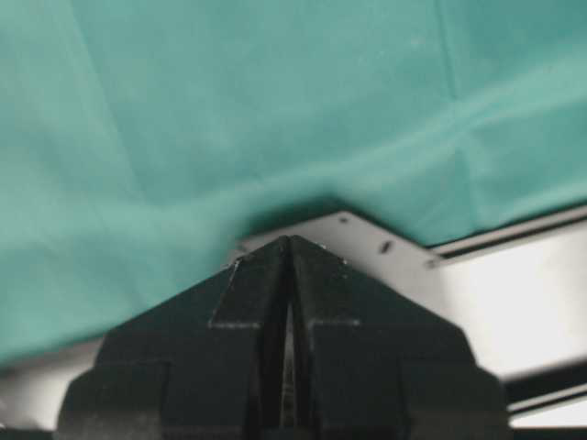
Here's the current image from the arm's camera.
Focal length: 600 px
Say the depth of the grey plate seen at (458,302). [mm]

462

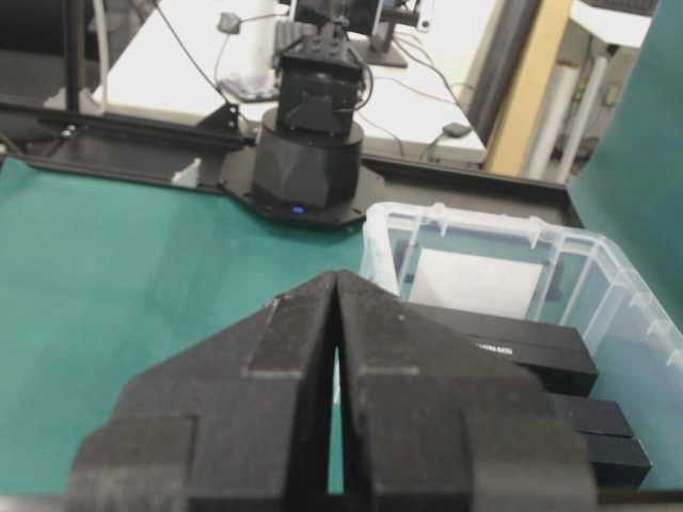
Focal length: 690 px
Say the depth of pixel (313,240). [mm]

767

